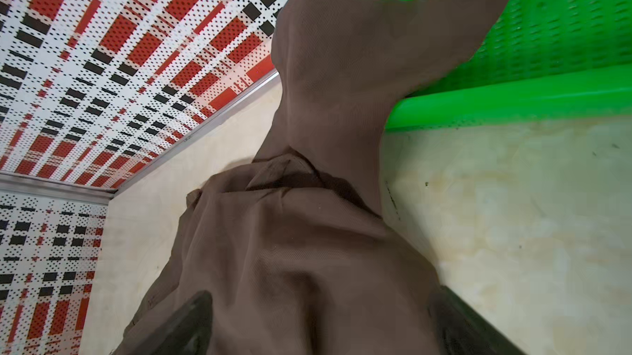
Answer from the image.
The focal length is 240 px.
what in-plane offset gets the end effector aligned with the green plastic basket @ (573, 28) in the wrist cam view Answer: Move the gripper 7.9 inches right and 4.0 inches up.
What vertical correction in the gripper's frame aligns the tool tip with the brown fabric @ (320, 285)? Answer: The gripper's vertical error to the brown fabric @ (320, 285), expressed in its own frame, is 2.8 inches down.
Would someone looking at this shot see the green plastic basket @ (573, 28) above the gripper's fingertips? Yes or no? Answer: Yes.
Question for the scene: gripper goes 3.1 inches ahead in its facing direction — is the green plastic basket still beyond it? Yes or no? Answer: Yes.
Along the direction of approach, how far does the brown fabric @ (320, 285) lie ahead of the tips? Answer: Around 2.7 inches forward.
